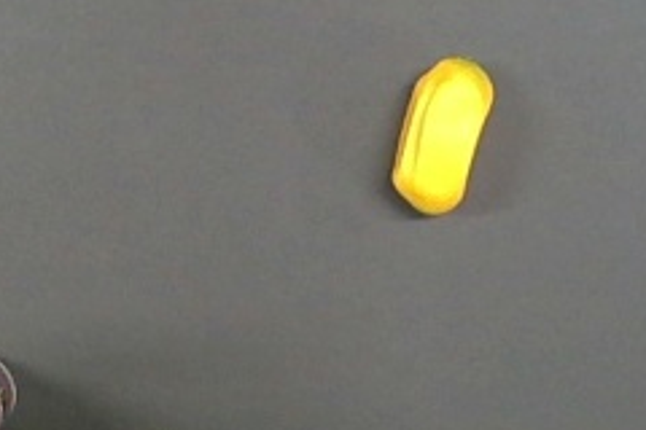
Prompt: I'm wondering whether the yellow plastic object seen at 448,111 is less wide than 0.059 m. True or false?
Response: true

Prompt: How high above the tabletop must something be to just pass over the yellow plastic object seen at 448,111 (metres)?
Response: 0.046

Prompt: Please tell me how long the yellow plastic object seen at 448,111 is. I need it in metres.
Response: 0.081

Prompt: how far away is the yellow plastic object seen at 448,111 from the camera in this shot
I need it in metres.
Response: 0.534

